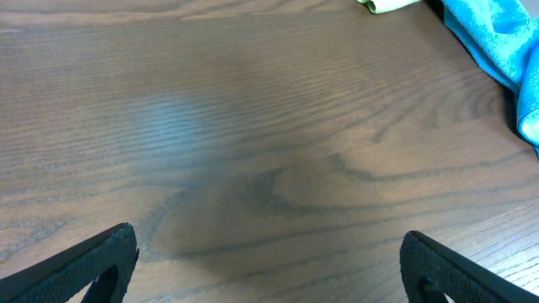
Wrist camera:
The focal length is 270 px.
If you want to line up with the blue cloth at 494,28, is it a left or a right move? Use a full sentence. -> To line up with the blue cloth at 494,28, the gripper must shift right.
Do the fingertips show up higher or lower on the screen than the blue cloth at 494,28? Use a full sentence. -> The fingertips are lower in the frame.
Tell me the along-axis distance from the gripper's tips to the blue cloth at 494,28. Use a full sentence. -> The remaining forward travel before the fingers are even with the blue cloth at 494,28 is 11.4 in.
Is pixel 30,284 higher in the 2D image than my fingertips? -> No.
